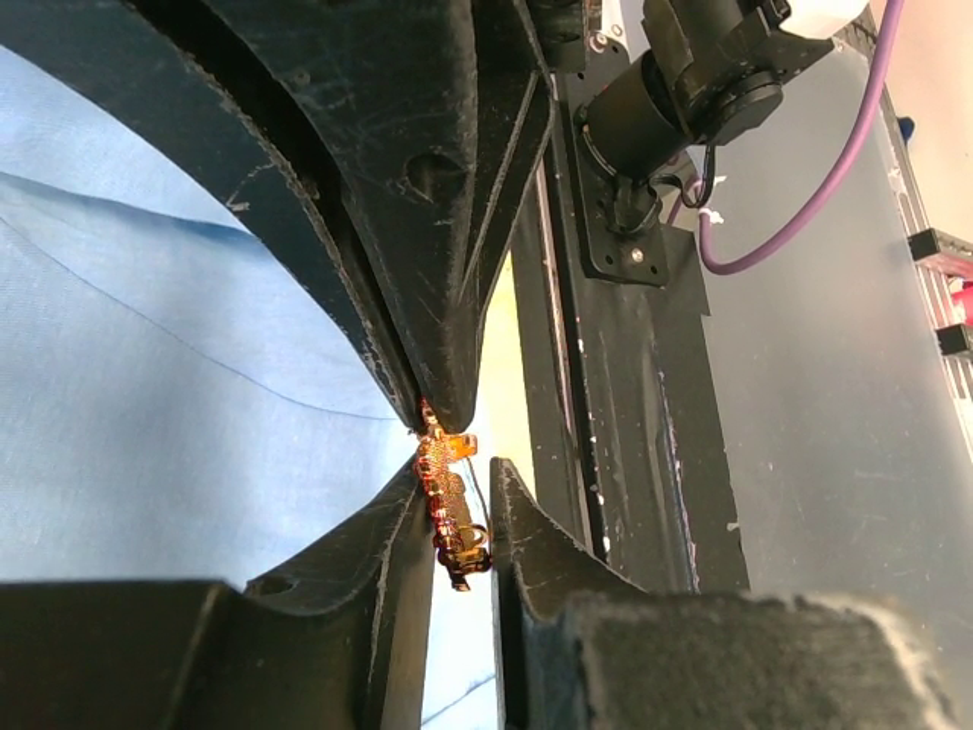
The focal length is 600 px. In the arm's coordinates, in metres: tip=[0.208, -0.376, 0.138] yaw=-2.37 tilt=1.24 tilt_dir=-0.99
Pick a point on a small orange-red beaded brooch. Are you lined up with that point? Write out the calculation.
Small orange-red beaded brooch: at (446, 510)
Spot straight below the gripper: (330, 515)
Gap right in the picture ≈ -0.013 m, after correcting for the viewing angle (in raw pixels, the point is right of the landing spot)
Gap up in the picture ≈ -0.013 m
Picture right, in the arm's axes = (cos(yaw), sin(yaw)) = (cos(-2.37), sin(-2.37)) = (-0.717, -0.697)
Picture up, in the arm's axes = (-sin(yaw), cos(yaw)) = (0.697, -0.717)
Move = gap right × picture right + gap up × picture up = -0.013 × (-0.717, -0.697) + (-0.013) × (0.697, -0.717) = (0.000, 0.018) m
Goal = tip + move = (0.208, -0.376) + (0.000, 0.018) = (0.208, -0.358) m
Distance to move = √(0.000² + 0.018²) = 0.018 m
Lined up (within 0.02 m)? 0.018 < 0.02, so yes
